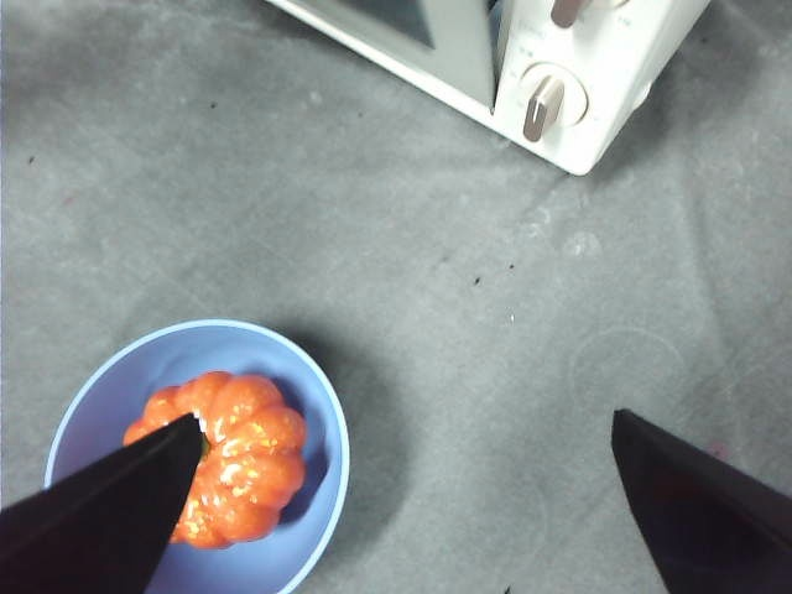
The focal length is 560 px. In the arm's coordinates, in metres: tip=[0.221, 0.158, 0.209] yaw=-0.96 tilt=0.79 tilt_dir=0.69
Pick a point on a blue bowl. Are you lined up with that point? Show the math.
Blue bowl: pixel (267, 566)
Spot straight below the gripper: (433, 495)
Offset right in the picture ≈ -0.078 m
Offset up in the picture ≈ -0.032 m
Picture right, in the arm's axes = (cos(yaw), sin(yaw)) = (cos(-0.96), sin(-0.96)) = (0.574, -0.819)
Picture up, in the arm's axes = (-sin(yaw), cos(yaw)) = (0.819, 0.574)
Move = offset right × picture right + offset up × picture up = -0.078 × (0.574, -0.819) + (-0.032) × (0.819, 0.574) = (-0.071, 0.046) m
New position = tip + move = (0.221, 0.158) + (-0.071, 0.046) = (0.150, 0.204) m
Length of the move = √((-0.071)² + 0.046²) = 0.085 m
Lined up (within 0.02 m)? 0.085 ≥ 0.02, so no
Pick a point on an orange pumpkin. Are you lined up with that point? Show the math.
Orange pumpkin: pixel (251, 467)
Spot straight below the gripper: (433, 495)
Offset right in the picture ≈ -0.078 m
Offset up in the picture ≈ 0.007 m
Picture right, in the arm's axes = (cos(yaw), sin(yaw)) = (cos(-0.96), sin(-0.96)) = (0.574, -0.819)
Picture up, in the arm's axes = (-sin(yaw), cos(yaw)) = (0.819, 0.574)
Move = offset right × picture right + offset up × picture up = -0.078 × (0.574, -0.819) + 0.007 × (0.819, 0.574) = (-0.039, 0.068) m
New position = tip + move = (0.221, 0.158) + (-0.039, 0.068) = (0.182, 0.226) m
Length of the move = √((-0.039)² + 0.068²) = 0.078 m
Lined up (within 0.02 m)? 0.078 ≥ 0.02, so no
